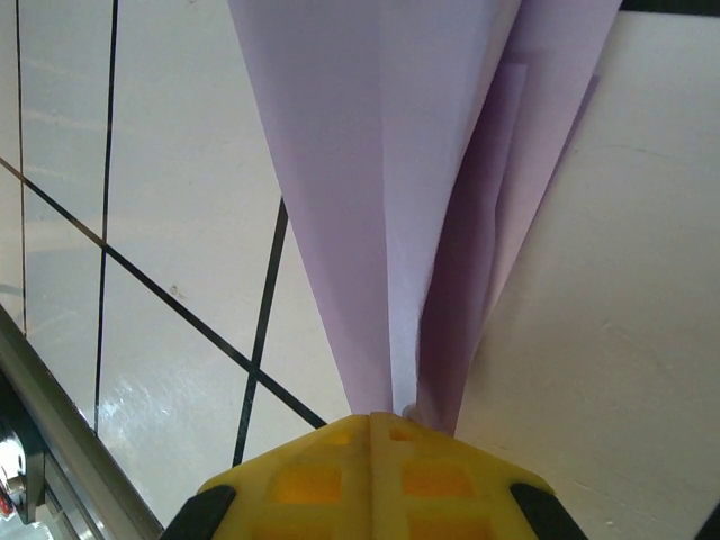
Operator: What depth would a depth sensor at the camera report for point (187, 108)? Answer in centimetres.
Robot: 13.3 centimetres
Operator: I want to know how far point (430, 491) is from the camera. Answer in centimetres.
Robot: 7.1 centimetres
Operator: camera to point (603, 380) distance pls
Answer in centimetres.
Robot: 7.1 centimetres
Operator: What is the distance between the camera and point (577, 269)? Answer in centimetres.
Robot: 7.1 centimetres
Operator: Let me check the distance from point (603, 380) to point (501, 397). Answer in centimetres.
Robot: 1.8 centimetres
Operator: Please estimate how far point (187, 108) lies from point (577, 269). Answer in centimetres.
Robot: 11.7 centimetres
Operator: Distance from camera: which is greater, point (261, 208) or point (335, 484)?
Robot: Point (261, 208)
